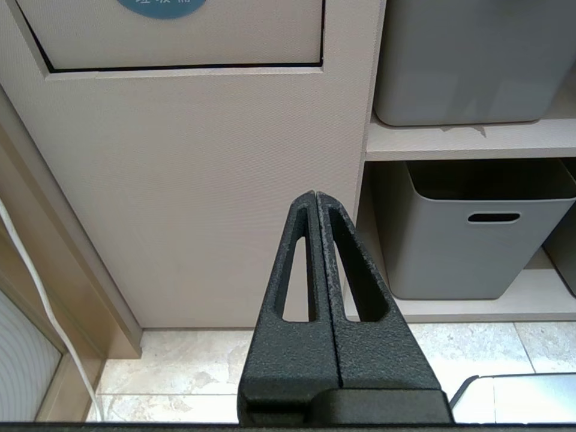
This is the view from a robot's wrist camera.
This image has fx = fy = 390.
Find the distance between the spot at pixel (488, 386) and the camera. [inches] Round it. 20
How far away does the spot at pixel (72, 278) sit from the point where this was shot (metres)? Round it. 0.62
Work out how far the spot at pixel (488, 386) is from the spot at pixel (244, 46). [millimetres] 505
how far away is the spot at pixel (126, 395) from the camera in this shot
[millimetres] 752
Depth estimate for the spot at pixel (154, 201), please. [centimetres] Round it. 55
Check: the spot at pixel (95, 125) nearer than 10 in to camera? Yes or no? no
